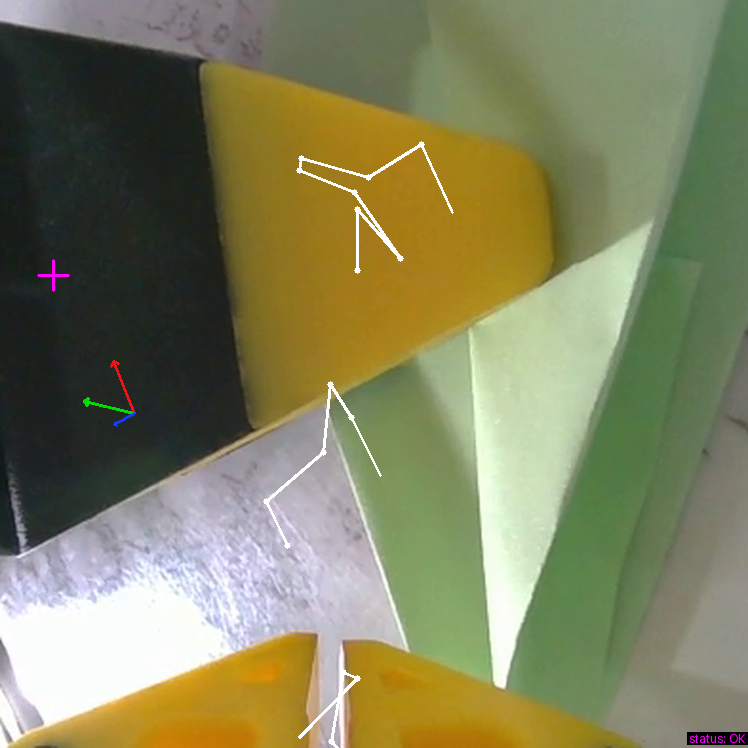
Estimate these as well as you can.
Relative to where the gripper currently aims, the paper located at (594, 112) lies 33 mm to the right and 64 mm up.
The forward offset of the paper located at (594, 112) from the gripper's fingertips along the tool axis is 30 mm.
